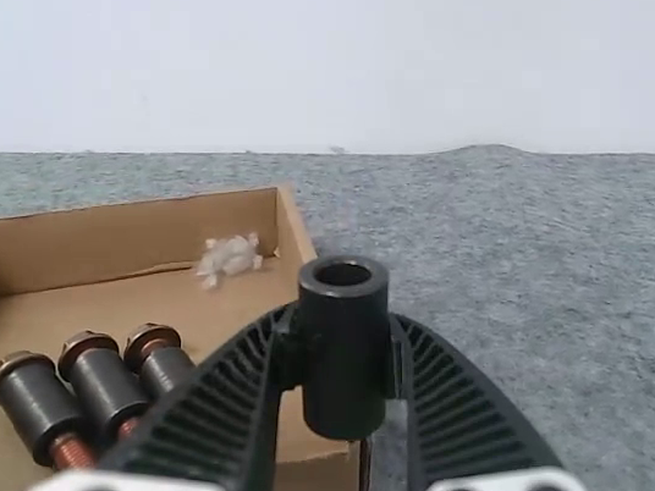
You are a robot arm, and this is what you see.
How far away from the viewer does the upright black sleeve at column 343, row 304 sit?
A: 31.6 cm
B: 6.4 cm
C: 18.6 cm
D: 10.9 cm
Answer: D: 10.9 cm
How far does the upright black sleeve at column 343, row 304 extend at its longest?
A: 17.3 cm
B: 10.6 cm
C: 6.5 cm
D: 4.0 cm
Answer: D: 4.0 cm
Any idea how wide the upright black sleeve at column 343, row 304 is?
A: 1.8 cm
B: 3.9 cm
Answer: A: 1.8 cm
